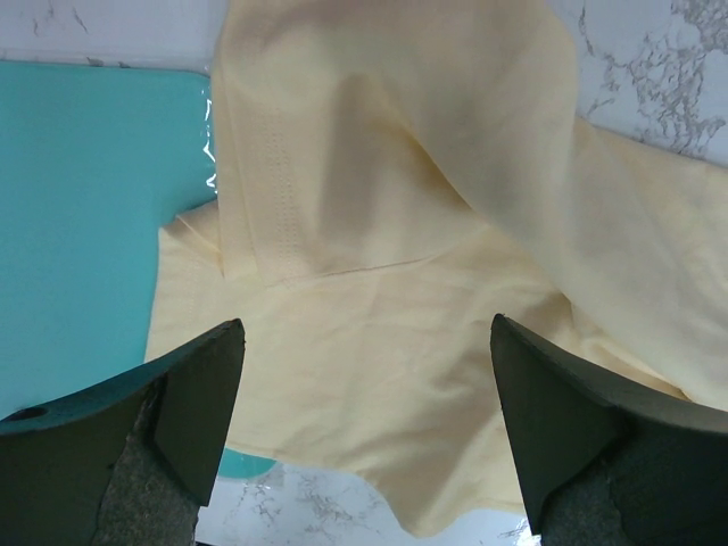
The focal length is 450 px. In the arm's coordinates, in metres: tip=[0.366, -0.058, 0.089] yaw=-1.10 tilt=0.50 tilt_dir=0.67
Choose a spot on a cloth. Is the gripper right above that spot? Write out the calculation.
Cloth: at (415, 188)
Going straight down, the gripper lands at: (383, 253)
Offset right in the image ≈ 0.015 m
Offset up in the image ≈ 0.034 m
Image right, in the arm's axes = (cos(yaw), sin(yaw)) = (cos(-1.10), sin(-1.10)) = (0.454, -0.891)
Image up, in the arm's axes = (-sin(yaw), cos(yaw)) = (0.891, 0.454)
Move = offset right × image right + offset up × image up = 0.015 × (0.454, -0.891) + 0.034 × (0.891, 0.454) = (0.037, 0.002) m
Goal = tip + move = (0.366, -0.058) + (0.037, 0.002) = (0.403, -0.056) m
Distance to move = √(0.037² + 0.002²) = 0.037 m
Lined up (within 0.02 m)? 0.037 ≥ 0.02, so no
